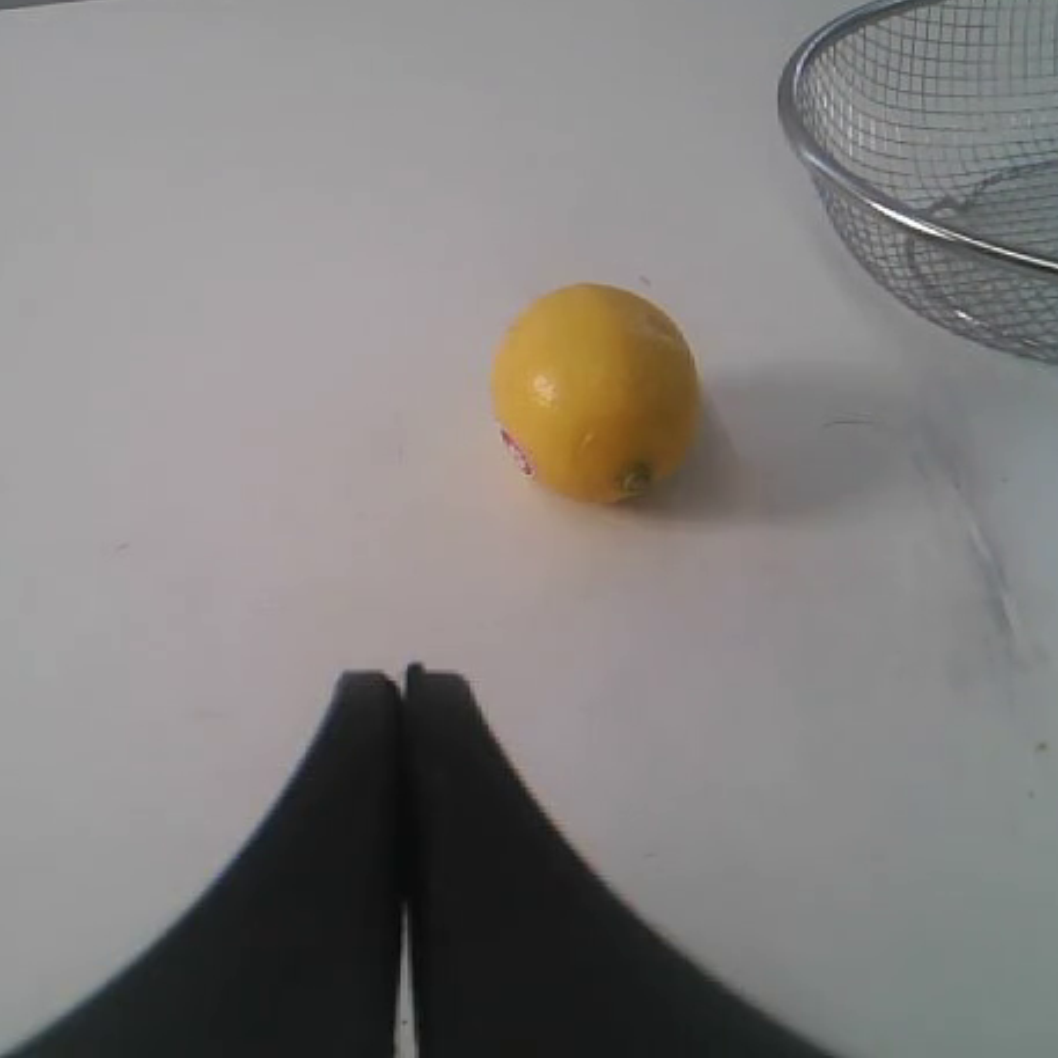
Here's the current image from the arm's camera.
Sliding the basket at (952, 114) straight sideways out of the frame, which way is the shorter trip, right or left?
right

To centre the basket at (952, 114) by extending the frame, which side should I extend, right or left?
right

